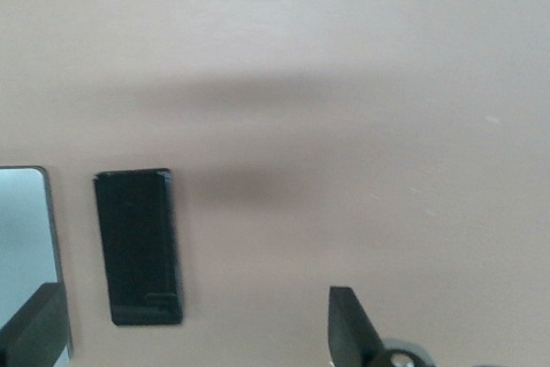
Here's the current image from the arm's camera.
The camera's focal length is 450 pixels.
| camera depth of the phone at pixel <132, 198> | 16 inches. |
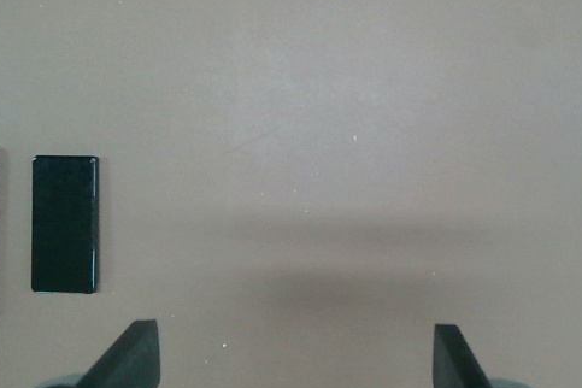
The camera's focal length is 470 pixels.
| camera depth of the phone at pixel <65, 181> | 21 inches. |
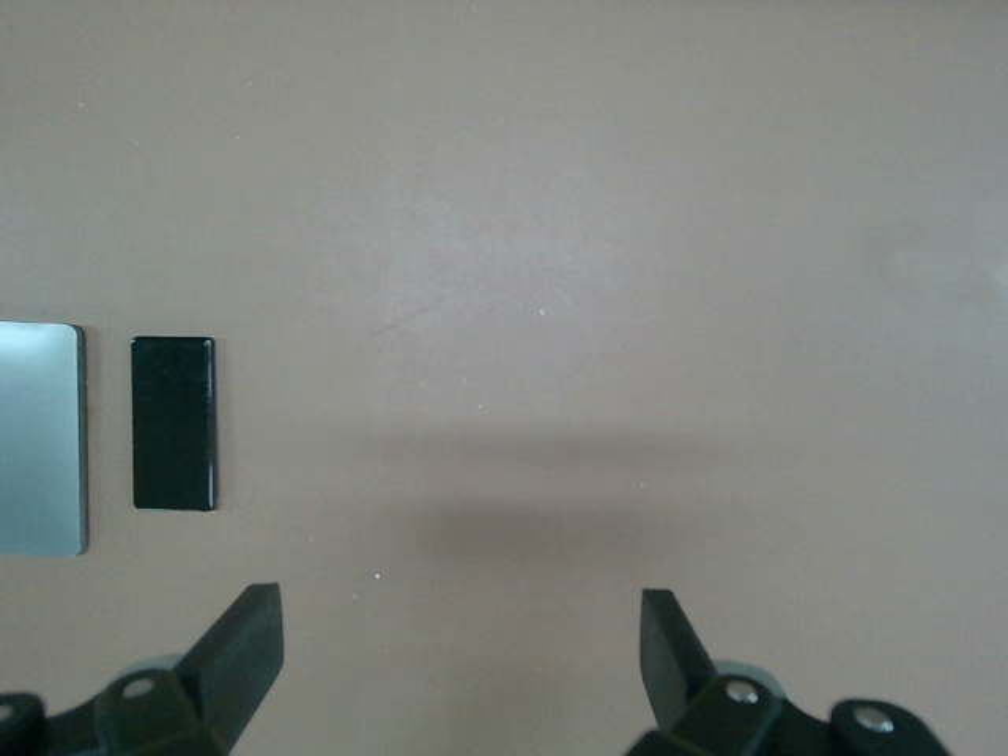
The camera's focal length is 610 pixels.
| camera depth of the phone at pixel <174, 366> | 21 inches. |
